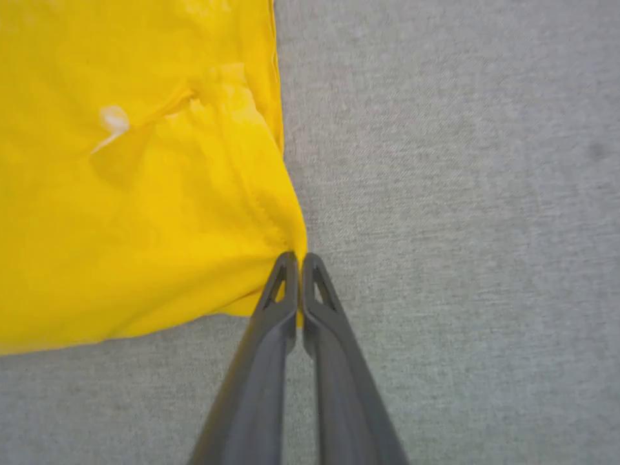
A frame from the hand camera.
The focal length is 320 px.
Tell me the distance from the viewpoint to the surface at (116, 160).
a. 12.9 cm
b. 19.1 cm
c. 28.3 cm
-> a
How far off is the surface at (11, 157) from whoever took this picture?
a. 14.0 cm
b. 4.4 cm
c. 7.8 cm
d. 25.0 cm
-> a
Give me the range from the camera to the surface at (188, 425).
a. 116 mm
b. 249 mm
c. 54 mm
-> a
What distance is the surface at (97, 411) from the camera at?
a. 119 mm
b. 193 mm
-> a
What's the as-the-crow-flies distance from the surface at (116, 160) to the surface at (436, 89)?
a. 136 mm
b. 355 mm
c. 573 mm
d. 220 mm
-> a
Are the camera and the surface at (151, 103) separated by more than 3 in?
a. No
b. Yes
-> b
